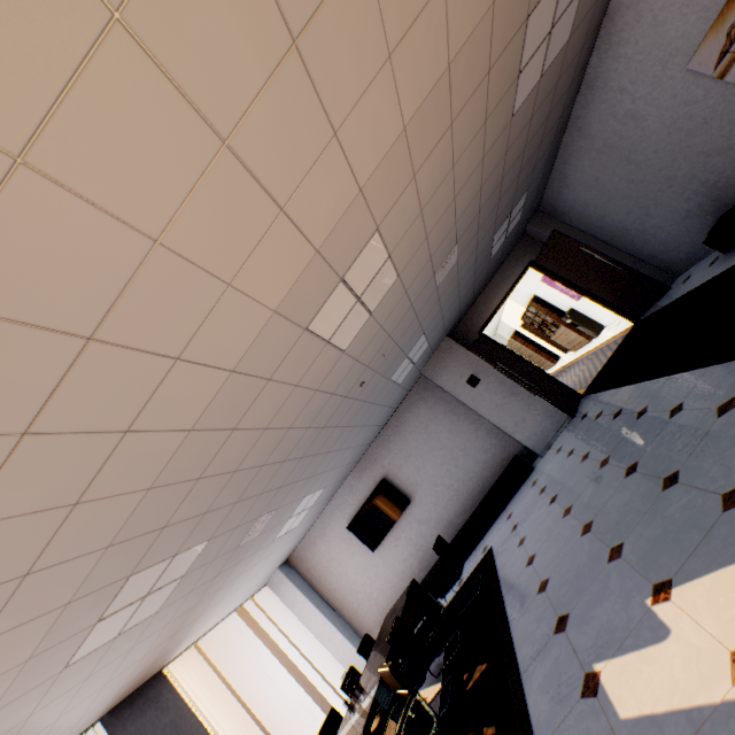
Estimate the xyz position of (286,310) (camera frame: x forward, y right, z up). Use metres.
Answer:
(2.60, -0.57, 0.40)

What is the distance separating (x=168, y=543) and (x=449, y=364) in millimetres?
6213

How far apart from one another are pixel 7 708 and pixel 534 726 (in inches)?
152

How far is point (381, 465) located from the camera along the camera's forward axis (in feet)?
28.0

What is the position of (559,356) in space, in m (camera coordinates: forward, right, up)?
(15.87, 8.31, 0.47)

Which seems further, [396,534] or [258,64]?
[396,534]

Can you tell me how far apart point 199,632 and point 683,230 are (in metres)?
10.5

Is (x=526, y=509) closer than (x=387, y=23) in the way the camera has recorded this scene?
No

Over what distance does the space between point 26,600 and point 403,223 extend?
147 inches

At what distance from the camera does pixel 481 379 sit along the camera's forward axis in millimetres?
7863

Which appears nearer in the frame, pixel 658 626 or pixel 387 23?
pixel 387 23

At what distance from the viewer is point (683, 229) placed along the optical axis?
6.13 metres

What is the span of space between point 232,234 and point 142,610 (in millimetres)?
3937

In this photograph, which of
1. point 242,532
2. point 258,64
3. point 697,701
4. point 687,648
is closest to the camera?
point 258,64

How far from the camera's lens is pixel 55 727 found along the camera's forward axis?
3.66 meters

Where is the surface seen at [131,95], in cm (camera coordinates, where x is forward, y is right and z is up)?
(118, -76, 88)

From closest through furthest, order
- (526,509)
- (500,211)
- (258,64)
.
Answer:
(258,64) → (500,211) → (526,509)

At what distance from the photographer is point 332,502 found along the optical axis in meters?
8.70

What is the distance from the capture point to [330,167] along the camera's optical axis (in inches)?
82.8

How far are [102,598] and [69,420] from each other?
2116 millimetres

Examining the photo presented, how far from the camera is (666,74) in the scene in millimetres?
4367

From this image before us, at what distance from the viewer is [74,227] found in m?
1.27

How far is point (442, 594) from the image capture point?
18.3 feet
